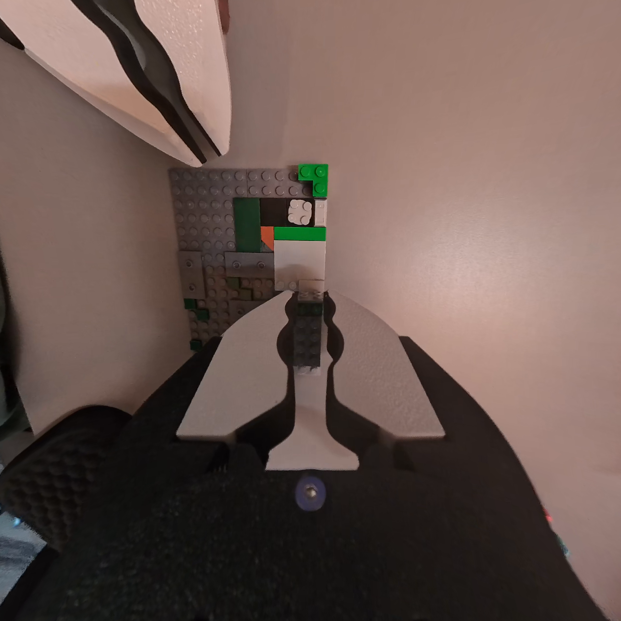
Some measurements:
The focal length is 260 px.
Question: How far from the spot at pixel x=458, y=211 is the small orange wedge located at x=267, y=235 (centimetres)?
Answer: 11.5 centimeters

Question: Who is nearer to the camera, the smooth light grey square tile located at x=299, y=262 or the bright green L-shaped corner brick located at x=314, y=178?
Answer: the bright green L-shaped corner brick

Question: Find the distance between the small orange wedge located at x=267, y=235 and the camera. (Unit: centimetres)
Answer: 16.3 centimeters

Question: For this image, determine the depth of the bright green strip located at x=299, y=233. (Unit: centimetres)
Answer: 16.1 centimeters

Question: What depth would a depth sensor at the camera report for the spot at pixel x=402, y=169 (centimetres)?
Answer: 15.0 centimeters

Question: depth of the dark green tile located at x=247, y=223
(Unit: centimetres)
Answer: 16.3 centimeters

